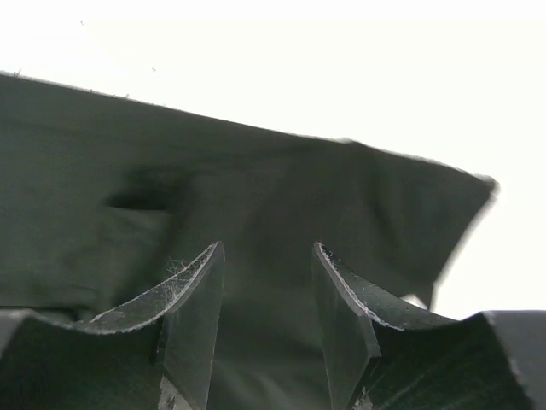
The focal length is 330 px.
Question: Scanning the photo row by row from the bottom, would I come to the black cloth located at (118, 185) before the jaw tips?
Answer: No.

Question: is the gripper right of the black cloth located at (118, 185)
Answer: Yes.

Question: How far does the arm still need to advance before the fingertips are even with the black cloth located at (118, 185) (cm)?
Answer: ~4.1 cm.

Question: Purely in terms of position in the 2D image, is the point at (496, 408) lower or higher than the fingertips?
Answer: Lower.

